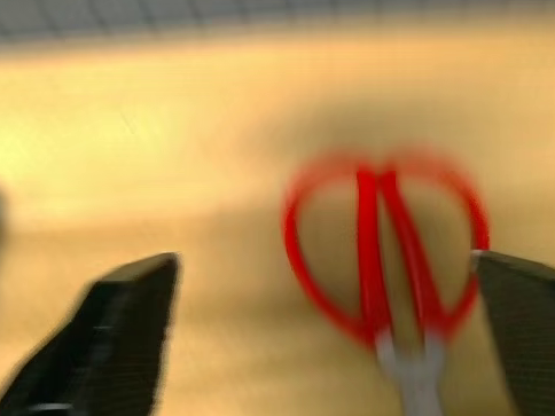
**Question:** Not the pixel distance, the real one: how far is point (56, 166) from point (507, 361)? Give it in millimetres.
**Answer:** 199 mm.

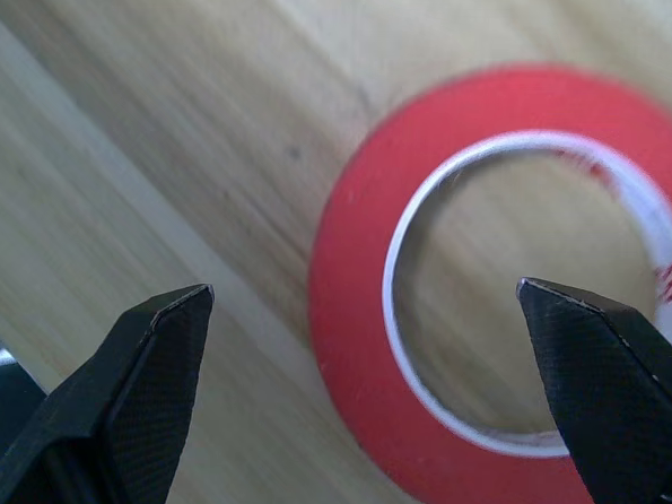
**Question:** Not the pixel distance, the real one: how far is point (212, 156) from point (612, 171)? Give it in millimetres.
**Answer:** 112 mm.

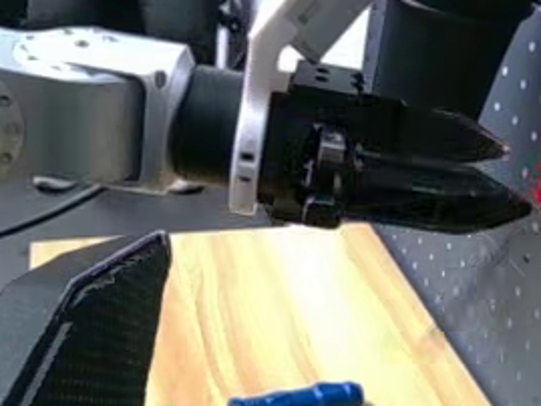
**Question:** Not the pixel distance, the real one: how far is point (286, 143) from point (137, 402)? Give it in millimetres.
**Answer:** 225 mm.

